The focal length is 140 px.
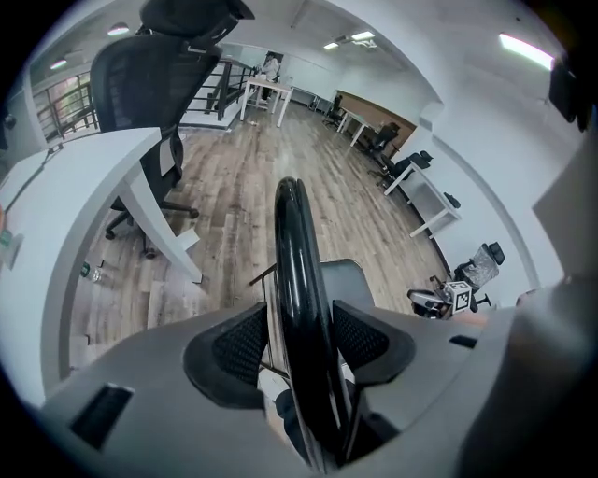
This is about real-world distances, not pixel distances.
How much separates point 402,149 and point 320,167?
2.288 metres

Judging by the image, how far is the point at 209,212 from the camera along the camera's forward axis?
36.54 inches

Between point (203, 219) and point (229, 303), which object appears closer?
point (229, 303)

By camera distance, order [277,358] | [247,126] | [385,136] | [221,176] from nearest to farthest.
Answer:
[277,358], [221,176], [247,126], [385,136]

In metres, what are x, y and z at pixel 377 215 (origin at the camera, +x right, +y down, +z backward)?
(1.062, -0.299, -1.762)

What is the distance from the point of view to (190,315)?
573mm

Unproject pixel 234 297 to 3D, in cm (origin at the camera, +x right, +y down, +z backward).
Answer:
(-36.0, 33.7, -71.7)

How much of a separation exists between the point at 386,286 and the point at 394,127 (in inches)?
140.53

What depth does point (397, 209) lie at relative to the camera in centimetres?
216.3

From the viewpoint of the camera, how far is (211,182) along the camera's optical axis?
1073mm

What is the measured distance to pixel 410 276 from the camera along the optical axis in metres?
1.361

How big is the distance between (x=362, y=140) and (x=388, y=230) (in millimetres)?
3357

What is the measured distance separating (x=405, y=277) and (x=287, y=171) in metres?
1.803

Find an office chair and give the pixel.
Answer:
(154, 66)

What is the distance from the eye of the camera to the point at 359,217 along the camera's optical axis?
156.7 centimetres

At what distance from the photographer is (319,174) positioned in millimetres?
1767

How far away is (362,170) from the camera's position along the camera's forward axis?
2.492 metres

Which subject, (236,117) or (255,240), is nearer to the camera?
(255,240)
